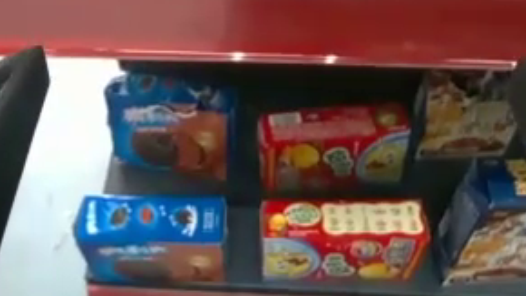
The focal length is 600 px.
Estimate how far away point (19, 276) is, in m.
1.067
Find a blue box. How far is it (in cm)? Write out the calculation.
Pixel: (151, 236)
Edge pixels: (77, 240), (224, 240)
Size in pixels = 224 − 77 = 147 px
Actual size ≈ 12.1 cm
Depth = focal length × actual size ÷ size in pixels = 600 × 12.1 ÷ 147 = 49.4 cm
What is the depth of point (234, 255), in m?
0.532
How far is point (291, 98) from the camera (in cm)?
56.2
